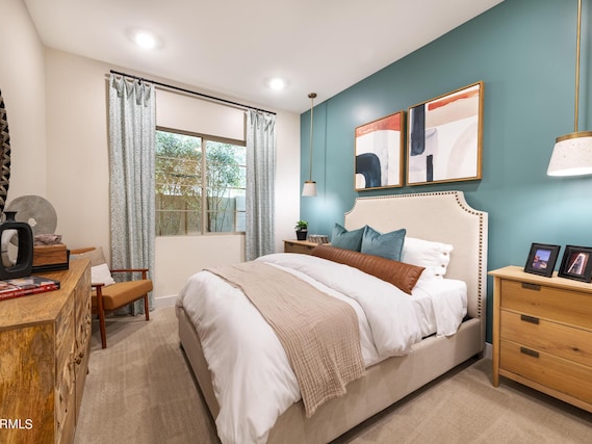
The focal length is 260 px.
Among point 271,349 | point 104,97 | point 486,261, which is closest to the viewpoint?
point 271,349

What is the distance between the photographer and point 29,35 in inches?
91.2

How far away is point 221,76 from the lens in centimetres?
331

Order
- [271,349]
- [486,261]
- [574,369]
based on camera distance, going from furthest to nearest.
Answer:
[486,261] > [574,369] > [271,349]

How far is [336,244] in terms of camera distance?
2.76 meters

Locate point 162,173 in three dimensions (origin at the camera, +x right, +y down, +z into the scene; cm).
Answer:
(-179, -66, 350)

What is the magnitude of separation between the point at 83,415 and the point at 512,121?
3.67 m

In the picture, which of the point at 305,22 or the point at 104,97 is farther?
the point at 104,97

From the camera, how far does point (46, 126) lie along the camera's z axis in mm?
2755

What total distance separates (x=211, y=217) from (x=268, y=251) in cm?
102

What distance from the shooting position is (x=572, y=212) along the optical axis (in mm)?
1857

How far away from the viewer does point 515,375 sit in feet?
5.91

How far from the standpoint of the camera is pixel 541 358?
1690mm

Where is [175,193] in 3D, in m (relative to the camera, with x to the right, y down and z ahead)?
(-1.67, -0.39, 3.60)

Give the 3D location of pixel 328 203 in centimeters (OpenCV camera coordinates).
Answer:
(50, -29, 407)

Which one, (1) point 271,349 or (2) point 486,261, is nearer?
(1) point 271,349

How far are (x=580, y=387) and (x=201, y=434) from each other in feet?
7.18

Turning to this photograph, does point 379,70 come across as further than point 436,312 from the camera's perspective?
Yes

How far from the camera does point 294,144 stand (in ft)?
14.9

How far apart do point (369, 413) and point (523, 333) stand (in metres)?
1.17

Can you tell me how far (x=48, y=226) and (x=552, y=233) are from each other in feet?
12.2

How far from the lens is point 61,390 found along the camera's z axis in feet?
3.49

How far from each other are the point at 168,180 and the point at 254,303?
107 inches
